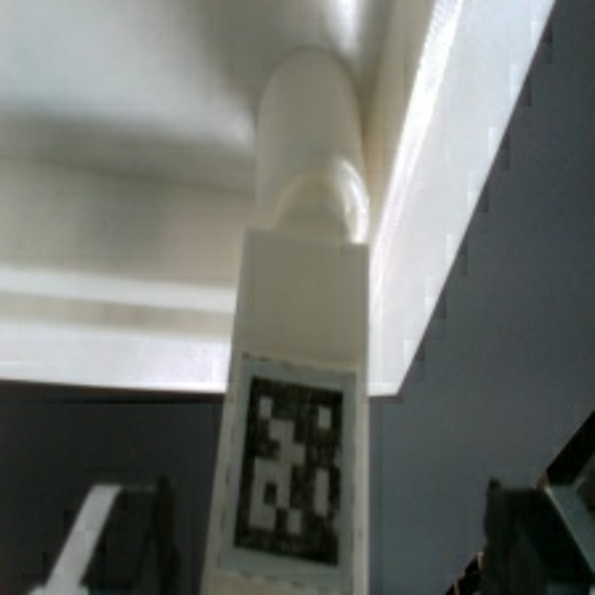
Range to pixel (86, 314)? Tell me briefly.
Close to 13.6 centimetres.
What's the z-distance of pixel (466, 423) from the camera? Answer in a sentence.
Its depth is about 24.5 centimetres.
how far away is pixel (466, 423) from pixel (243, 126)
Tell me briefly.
Approximately 17.2 centimetres.
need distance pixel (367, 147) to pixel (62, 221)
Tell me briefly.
Roughly 10.0 centimetres in a straight line.
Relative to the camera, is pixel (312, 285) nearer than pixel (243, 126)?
Yes.
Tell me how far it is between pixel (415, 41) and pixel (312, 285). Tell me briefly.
Around 4.3 centimetres.
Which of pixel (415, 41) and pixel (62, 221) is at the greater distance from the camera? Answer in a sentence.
Pixel (62, 221), it's more distant.
